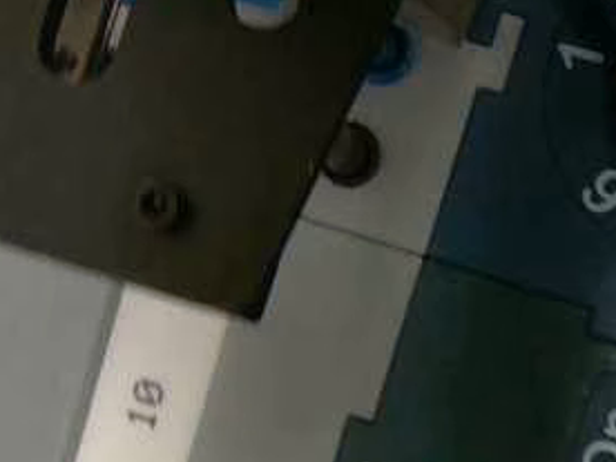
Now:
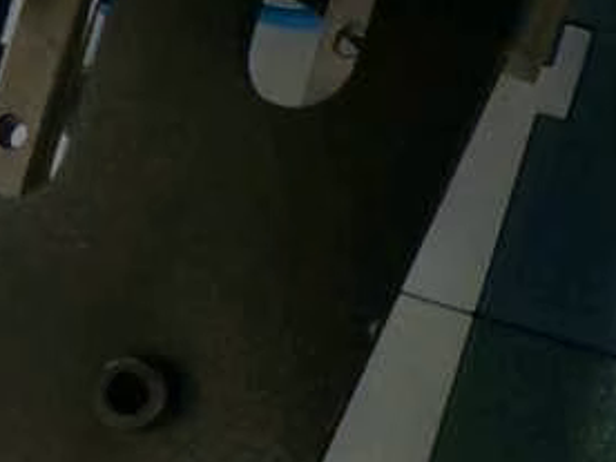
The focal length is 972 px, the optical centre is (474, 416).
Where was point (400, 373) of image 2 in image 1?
[361, 306]
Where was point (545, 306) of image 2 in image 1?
[484, 250]
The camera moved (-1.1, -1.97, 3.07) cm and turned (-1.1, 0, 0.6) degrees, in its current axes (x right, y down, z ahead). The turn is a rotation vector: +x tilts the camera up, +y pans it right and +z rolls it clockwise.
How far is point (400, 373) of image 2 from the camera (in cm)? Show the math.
Match in image 1: (361, 306)
Lens distortion: small
Corrected for the turn = (361, 306) rotated by (1.1, 0, -0.6) degrees = (359, 288)
Shift in y = 288 - 373 = -85 px
Pixels from centre = 288 - 416 = -128 px
Depth = (focal length · move down - pixels from centre · move ahead) / shift = (972 · (-1.97) - (-128) · 3.07) / (-85) = (-1914.84 - (-392.96)) / (-85) = -1521.88 / (-85) = 17.9 cm
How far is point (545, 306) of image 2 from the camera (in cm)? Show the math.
Match in image 1: (484, 250)
Lens distortion: small
Corrected for the turn = (484, 250) rotated by (1.1, 0, -0.6) degrees = (482, 231)
Shift in y = 231 - 306 = -75 px
Pixels from centre = 231 - 416 = -185 px
Depth = (focal length · move down - pixels from centre · move ahead) / shift = (972 · (-1.97) - (-185) · 3.07) / (-75) = (-1914.84 - (-567.95)) / (-75) = -1346.89 / (-75) = 18.0 cm
